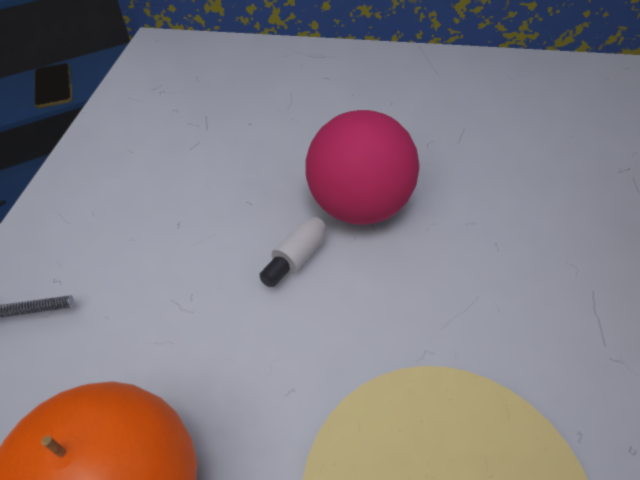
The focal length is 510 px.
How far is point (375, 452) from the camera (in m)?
0.192
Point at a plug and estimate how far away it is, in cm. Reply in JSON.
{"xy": [294, 250], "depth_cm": 24.2}
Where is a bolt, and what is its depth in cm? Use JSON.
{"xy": [36, 306], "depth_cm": 23.0}
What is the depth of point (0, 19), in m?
1.896
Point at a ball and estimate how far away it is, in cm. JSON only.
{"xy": [362, 167], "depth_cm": 23.0}
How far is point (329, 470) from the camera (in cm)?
18.8
